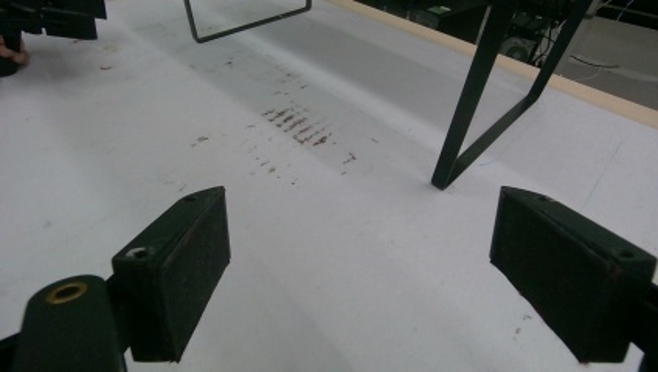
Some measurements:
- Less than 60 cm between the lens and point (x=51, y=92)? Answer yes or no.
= Yes.
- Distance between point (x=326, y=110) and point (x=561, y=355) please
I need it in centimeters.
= 25.8
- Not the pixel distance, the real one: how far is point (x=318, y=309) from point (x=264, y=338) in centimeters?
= 3.3
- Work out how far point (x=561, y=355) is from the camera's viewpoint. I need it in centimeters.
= 17.8
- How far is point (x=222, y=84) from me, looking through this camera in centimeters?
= 36.1
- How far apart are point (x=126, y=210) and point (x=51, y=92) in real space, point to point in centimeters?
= 20.6
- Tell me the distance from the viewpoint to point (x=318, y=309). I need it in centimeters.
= 19.2
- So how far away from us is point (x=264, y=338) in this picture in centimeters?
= 17.9
